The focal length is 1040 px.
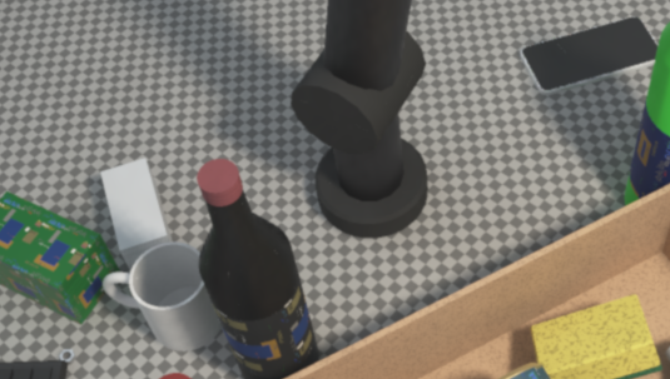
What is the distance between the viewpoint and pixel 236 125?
1159 mm

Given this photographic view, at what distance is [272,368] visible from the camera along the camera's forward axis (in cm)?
92.3

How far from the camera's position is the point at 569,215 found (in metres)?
1.049

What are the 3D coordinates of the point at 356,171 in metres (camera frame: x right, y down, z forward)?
(0.021, -0.017, 1.002)

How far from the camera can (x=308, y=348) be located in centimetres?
94.0

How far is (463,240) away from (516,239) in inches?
2.08

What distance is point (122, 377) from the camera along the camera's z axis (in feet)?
3.278

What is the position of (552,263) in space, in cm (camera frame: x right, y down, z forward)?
(19.2, 6.5, 91.1)

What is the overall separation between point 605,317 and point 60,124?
0.640 meters

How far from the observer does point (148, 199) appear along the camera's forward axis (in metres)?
1.059

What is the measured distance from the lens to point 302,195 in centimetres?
109.6

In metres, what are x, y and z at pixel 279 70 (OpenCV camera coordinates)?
(-0.063, -0.137, 1.198)

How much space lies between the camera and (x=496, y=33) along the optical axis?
119.9cm

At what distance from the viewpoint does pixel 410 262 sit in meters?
1.037
